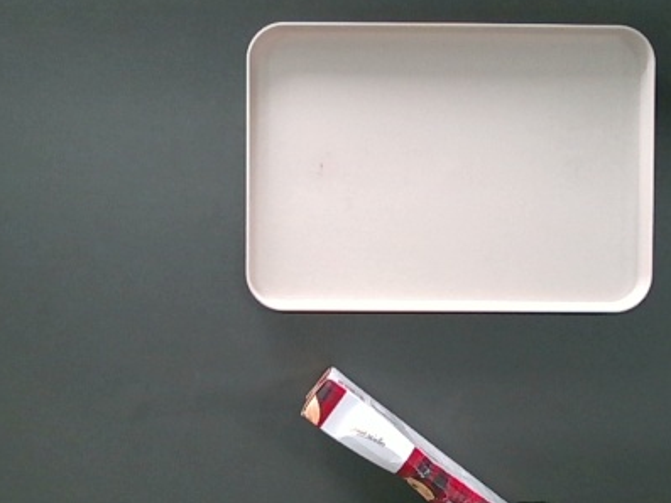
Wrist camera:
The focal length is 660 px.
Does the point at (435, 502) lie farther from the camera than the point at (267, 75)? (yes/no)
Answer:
no
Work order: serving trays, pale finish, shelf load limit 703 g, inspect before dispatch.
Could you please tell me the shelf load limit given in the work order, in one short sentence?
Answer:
The shelf load limit given is 703 g.
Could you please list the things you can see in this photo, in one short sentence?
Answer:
There is a pale tray and a long red and white carton on a dark surface.
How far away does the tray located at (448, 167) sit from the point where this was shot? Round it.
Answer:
around 25 inches
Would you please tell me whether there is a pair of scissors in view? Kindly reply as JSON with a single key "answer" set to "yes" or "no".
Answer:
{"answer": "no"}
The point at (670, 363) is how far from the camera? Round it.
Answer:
around 24 inches
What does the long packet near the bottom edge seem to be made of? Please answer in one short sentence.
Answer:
It seems to be made of printed cardboard.
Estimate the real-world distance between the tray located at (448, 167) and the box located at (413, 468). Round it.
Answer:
around 11 inches
